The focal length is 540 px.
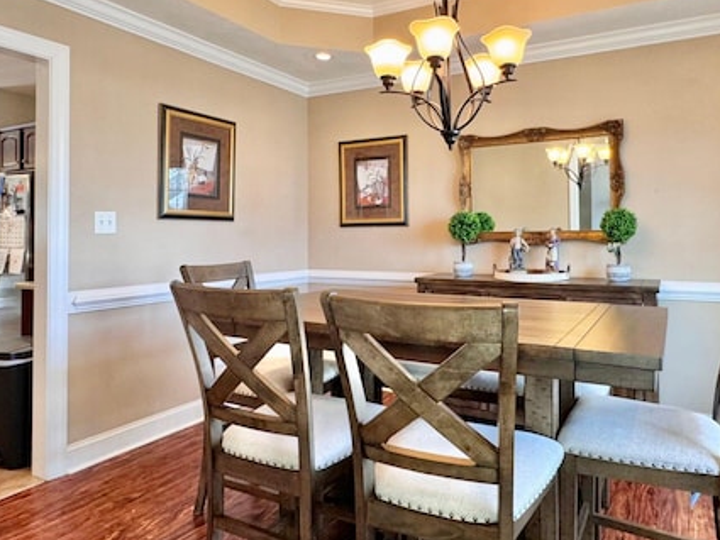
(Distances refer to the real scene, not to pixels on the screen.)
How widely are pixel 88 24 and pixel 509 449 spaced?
2.88 metres

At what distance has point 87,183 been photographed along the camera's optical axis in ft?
9.24

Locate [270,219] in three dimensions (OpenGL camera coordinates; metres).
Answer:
(-0.66, 0.39, -4.02)

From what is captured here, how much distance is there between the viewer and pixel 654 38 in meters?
2.96

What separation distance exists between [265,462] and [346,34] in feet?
8.93

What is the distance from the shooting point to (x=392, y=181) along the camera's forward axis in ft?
13.0

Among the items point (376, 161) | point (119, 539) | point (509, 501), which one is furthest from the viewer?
point (376, 161)

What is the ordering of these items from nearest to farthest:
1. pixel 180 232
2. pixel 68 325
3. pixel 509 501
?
pixel 509 501 < pixel 68 325 < pixel 180 232

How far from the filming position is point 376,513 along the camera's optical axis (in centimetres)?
139

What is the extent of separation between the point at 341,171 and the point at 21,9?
7.33ft

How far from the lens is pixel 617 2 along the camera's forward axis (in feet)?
8.77

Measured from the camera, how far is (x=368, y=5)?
329cm

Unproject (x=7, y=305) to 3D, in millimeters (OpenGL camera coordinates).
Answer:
(-2928, -272, -4743)

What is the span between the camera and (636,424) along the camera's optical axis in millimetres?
1616

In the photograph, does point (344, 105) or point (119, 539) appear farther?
point (344, 105)

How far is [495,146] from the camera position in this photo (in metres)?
3.54

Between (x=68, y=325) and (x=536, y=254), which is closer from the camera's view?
(x=68, y=325)

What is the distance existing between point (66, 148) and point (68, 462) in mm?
1553

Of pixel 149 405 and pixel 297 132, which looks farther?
pixel 297 132

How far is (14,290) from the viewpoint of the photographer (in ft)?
15.5

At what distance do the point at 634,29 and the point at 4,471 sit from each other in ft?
13.6

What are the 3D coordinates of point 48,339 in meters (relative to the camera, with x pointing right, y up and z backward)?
(-1.48, -0.32, -2.72)

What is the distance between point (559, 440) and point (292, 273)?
2.90 meters
